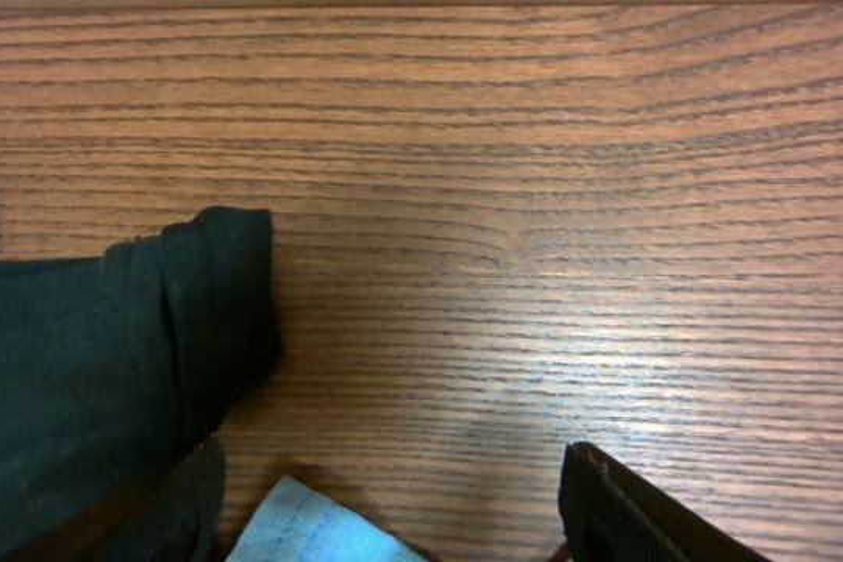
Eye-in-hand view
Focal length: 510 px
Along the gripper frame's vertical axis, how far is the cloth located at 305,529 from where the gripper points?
1.6 inches down.
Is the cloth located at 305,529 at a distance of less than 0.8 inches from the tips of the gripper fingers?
Nope.
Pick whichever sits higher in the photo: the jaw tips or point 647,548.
The jaw tips.
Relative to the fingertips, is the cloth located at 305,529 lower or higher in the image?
Lower.
